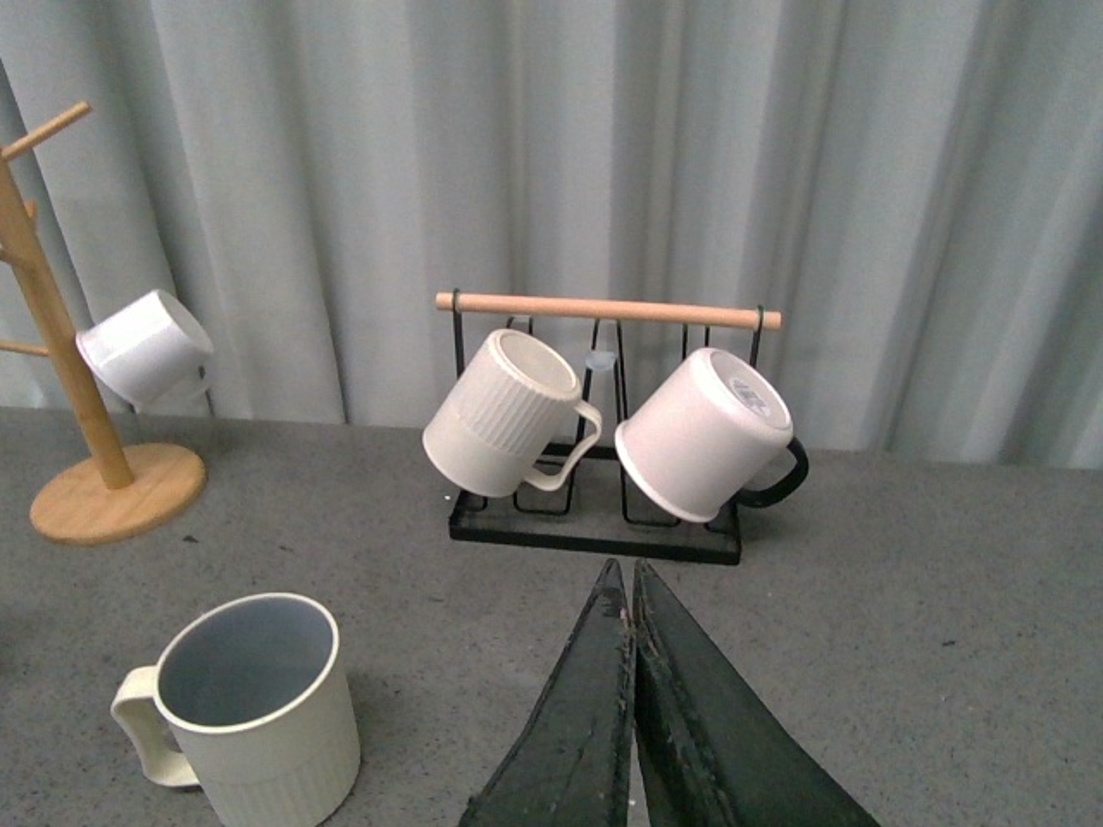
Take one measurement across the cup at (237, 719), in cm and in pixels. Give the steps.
Physical size: about 10.6 cm
Endpoints: (132, 740), (349, 698)
Size in pixels = sqrt((349 - 132)^2 + (740 - 698)^2) = 221 px
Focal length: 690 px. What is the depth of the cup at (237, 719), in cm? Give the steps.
Depth = focal length * physical size / size in pixels = 690 * 10.6 / 221 = 33.1 cm
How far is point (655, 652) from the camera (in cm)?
7.8
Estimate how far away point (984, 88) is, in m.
0.525
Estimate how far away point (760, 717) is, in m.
0.069
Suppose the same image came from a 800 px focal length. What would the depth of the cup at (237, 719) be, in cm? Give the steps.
Depth = focal length * physical size / size in pixels = 800 * 10.6 / 221 = 38.4 cm
